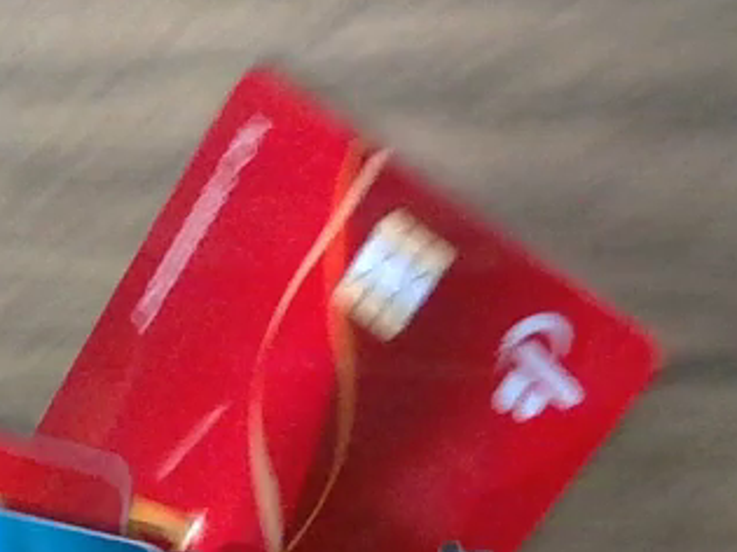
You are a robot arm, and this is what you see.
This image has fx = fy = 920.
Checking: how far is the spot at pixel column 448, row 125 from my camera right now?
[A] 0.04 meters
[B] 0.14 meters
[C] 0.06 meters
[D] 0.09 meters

D

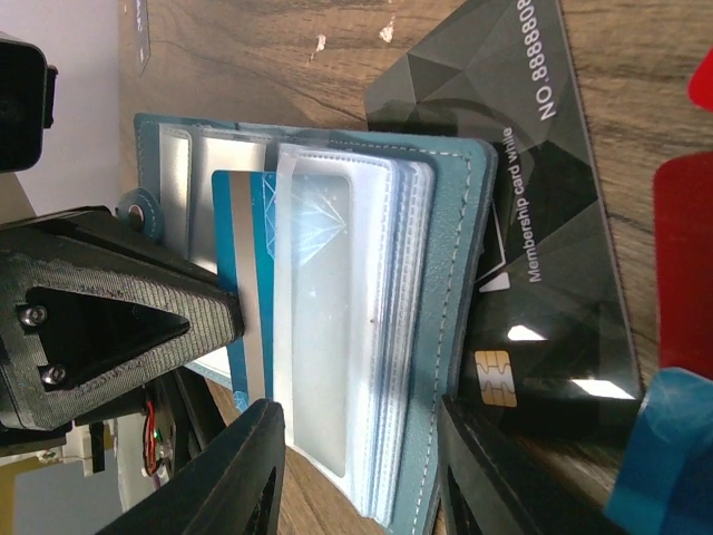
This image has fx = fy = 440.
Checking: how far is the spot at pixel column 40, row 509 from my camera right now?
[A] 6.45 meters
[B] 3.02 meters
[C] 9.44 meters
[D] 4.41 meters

B

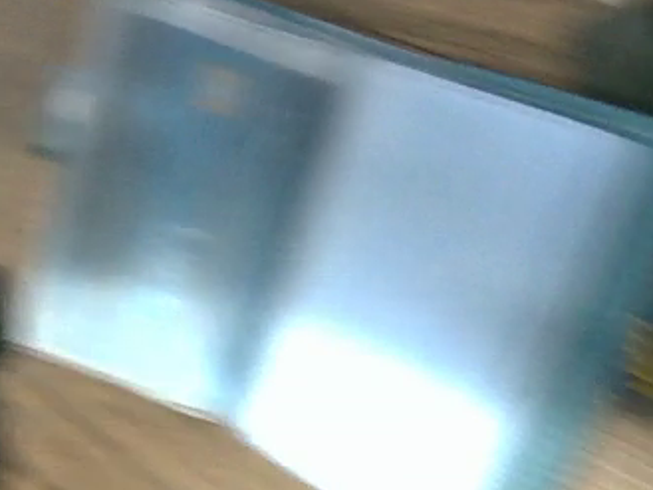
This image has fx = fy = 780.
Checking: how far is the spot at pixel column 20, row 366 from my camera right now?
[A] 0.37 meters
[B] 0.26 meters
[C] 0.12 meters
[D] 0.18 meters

B

